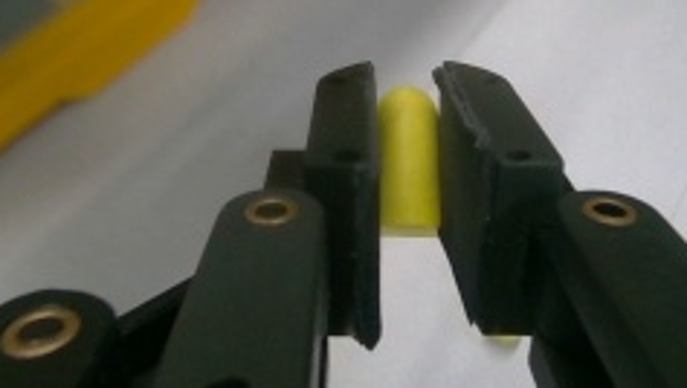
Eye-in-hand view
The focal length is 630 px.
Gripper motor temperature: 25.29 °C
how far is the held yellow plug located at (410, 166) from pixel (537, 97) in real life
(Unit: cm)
12.9
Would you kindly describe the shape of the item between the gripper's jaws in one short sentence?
It is roughly cylindrical with a rounded top end.
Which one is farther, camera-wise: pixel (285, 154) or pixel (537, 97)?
pixel (537, 97)
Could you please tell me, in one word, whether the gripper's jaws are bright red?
No
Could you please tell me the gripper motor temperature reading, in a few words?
25.29 °C
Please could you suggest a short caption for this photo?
Robot gripper holding a small yellow object
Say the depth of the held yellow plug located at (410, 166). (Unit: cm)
11.2
